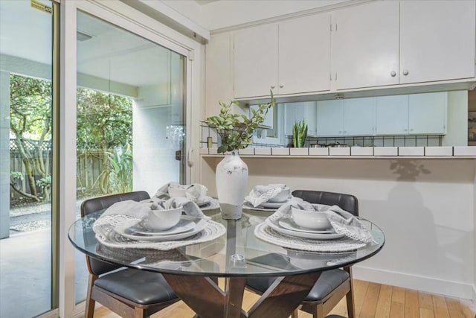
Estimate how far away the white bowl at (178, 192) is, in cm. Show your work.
Endpoints: (168, 192), (185, 192)
True size ≈ 8.8 cm
Size in pixels = 185 - 168 = 17 px
Focal length ≈ 300 px
Depth = focal length × true size / size in pixels = 300 × 8.8 / 17 = 155.3 cm
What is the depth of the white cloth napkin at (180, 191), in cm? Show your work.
Endpoints: (156, 191), (207, 195)
True size ≈ 26.7 cm
Size in pixels = √((207 - 156)² + (195 - 191)²) = 51 px
Depth = focal length × true size / size in pixels = 300 × 26.7 / 51 = 157.1 cm
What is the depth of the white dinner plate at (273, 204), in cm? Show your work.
Endpoints: (257, 207), (289, 199)
True size ≈ 16.7 cm
Size in pixels = √((289 - 257)² + (207 - 199)²) = 33 px
Depth = focal length × true size / size in pixels = 300 × 16.7 / 33 = 151.8 cm
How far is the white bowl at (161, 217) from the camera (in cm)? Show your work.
Endpoints: (141, 221), (180, 218)
True size ≈ 12.9 cm
Size in pixels = √((180 - 141)² + (221 - 218)²) = 39 px
Depth = focal length × true size / size in pixels = 300 × 12.9 / 39 = 99.2 cm
